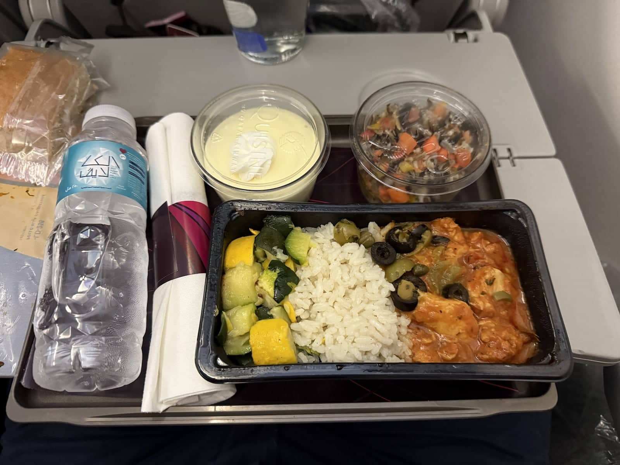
Which is bigger in real life, the plastic water bottle located at x=95, y=261 or the gray plastic tray located at x=293, y=393?
gray plastic tray

Determine the length of the bottle cap located at x=109, y=113. Answer in mm.
30

Grasp planning: width of the clear plastic container located at x=260, y=144 (mm)?
89

Width of the plastic water bottle located at x=95, y=261 please. Answer in mm.
60

